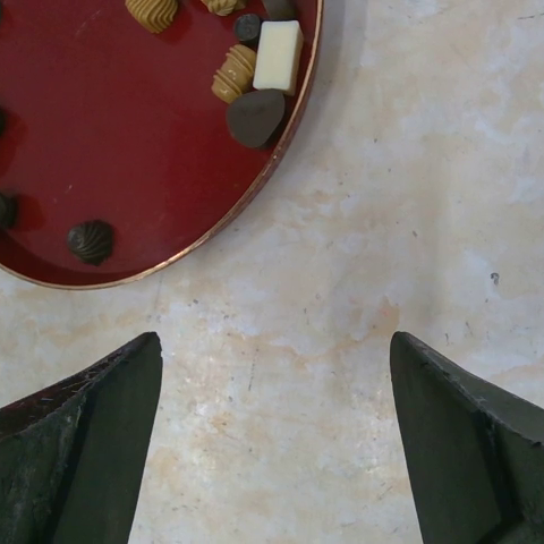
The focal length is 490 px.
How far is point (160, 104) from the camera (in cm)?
30.4
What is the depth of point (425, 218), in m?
0.250
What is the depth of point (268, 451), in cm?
27.4
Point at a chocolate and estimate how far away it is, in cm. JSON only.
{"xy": [90, 240], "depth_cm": 30.1}
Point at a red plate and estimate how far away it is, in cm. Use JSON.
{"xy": [117, 152], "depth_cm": 31.4}
